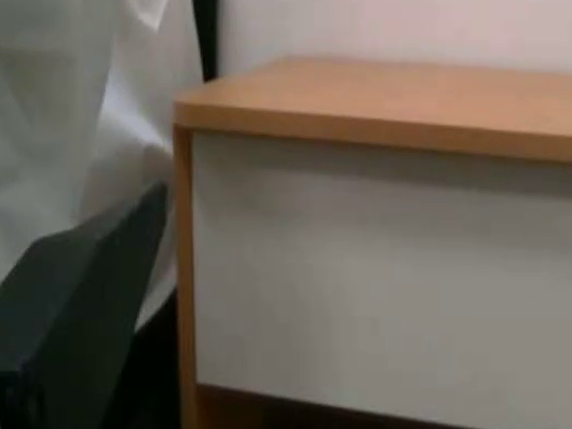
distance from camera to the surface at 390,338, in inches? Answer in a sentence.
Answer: In camera coordinates, the surface at 390,338 has a depth of 14.6 in.
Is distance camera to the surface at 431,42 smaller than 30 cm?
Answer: no
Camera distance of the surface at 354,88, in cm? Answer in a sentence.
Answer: In this image, the depth of the surface at 354,88 is roughly 43.6 cm.
